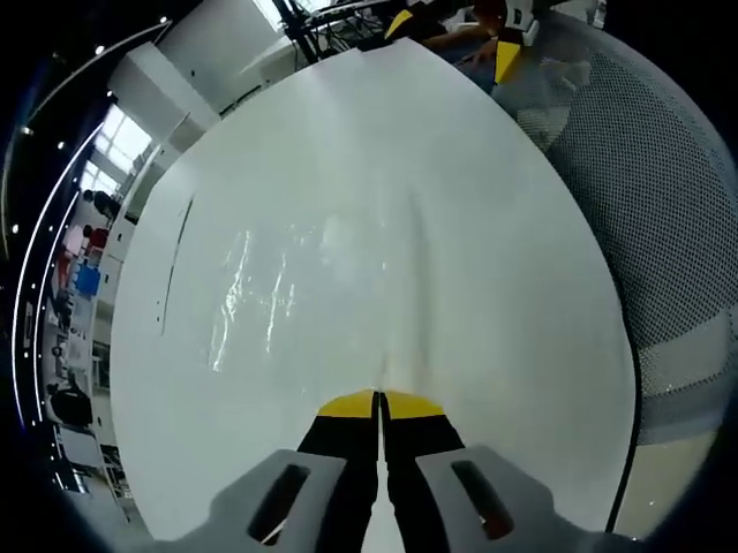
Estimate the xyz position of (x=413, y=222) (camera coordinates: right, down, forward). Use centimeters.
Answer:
(3.2, -4.7, 20.5)

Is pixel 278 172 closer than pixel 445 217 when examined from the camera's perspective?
No

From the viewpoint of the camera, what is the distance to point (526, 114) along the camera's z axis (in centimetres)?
20.4

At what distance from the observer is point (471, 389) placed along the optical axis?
0.481ft

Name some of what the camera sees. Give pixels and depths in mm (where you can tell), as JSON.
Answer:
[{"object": "clear plastic zip bag", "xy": [323, 288]}, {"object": "white desk", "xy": [519, 300], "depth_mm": 155}]

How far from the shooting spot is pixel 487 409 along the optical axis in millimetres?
138

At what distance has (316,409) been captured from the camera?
0.177 m

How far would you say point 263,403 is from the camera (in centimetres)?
19.3

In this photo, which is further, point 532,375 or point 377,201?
point 377,201

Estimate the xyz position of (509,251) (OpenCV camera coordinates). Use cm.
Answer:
(10.4, -2.0, 17.0)

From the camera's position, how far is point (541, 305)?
14.8 centimetres

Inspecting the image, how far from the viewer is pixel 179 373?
25.0 centimetres

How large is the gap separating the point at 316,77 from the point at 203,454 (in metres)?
0.756

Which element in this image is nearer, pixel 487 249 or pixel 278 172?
pixel 487 249

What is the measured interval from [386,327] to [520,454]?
0.472 feet

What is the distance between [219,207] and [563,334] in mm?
469

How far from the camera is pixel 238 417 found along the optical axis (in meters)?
0.196

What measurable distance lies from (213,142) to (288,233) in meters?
0.571
